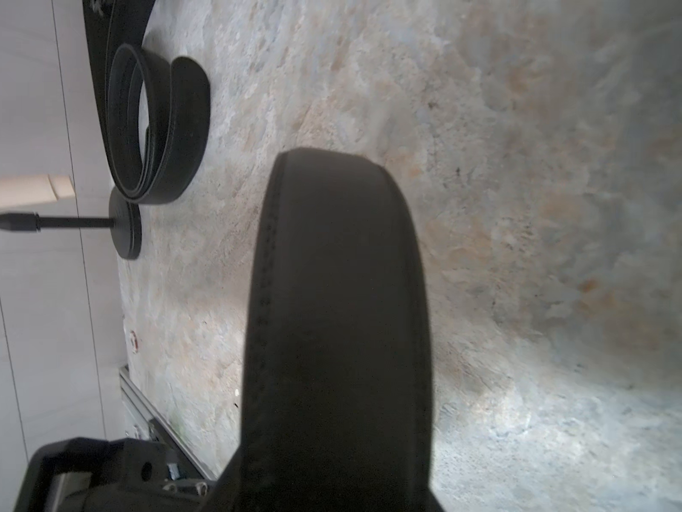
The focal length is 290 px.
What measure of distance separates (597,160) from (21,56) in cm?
80.2

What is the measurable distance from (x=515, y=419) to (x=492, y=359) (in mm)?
26

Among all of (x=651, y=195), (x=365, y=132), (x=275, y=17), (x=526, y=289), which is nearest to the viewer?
(x=651, y=195)

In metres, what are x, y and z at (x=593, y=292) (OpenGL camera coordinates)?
(0.096, -0.013, -0.117)

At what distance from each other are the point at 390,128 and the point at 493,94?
5.1 cm

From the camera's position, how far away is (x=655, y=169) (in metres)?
0.11

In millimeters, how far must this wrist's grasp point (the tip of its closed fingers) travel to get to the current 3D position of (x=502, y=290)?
99

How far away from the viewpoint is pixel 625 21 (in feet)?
0.35

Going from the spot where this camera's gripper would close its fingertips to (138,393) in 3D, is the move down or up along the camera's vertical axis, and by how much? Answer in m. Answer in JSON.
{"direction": "down", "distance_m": 0.212}

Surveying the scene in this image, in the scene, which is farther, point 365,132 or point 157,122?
point 157,122

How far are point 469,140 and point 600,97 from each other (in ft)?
0.14

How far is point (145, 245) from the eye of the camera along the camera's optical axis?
45.4cm

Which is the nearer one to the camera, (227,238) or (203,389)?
(227,238)

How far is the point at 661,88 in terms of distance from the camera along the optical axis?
10.4 cm

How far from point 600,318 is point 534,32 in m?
0.11

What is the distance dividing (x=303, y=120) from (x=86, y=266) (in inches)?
24.60

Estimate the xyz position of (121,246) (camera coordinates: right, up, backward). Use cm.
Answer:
(-38.9, 1.5, -47.8)

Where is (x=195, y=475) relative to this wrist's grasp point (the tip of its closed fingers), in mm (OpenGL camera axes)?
(-199, -235, -286)

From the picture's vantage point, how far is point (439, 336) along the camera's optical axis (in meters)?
0.16

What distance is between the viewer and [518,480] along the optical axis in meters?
0.14

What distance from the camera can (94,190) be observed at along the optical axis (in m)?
0.57

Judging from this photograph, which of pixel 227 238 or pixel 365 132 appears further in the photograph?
pixel 227 238

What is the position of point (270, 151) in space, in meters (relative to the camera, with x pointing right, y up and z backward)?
(-0.059, 0.079, -0.234)

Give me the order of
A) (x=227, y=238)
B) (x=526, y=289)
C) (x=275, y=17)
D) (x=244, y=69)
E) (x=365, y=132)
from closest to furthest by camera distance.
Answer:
(x=526, y=289) → (x=365, y=132) → (x=275, y=17) → (x=244, y=69) → (x=227, y=238)

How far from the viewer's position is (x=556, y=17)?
119 mm

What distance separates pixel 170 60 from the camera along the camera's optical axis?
337 mm

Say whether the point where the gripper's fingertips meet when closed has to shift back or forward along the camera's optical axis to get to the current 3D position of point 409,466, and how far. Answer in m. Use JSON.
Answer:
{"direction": "back", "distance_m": 0.034}
